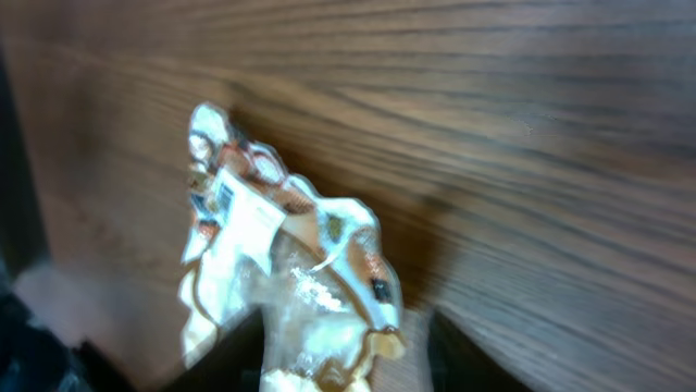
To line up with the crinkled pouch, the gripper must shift left.
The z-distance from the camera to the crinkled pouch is 6 in.
